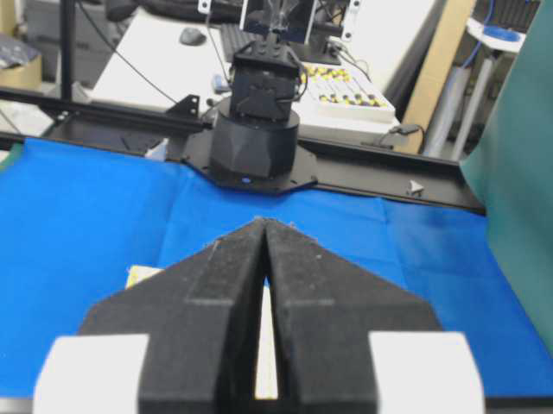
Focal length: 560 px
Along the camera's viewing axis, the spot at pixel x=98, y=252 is 61.3 centimetres out.
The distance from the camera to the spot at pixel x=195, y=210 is 72.2 centimetres.
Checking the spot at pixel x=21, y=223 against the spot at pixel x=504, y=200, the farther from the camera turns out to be the spot at pixel x=504, y=200.
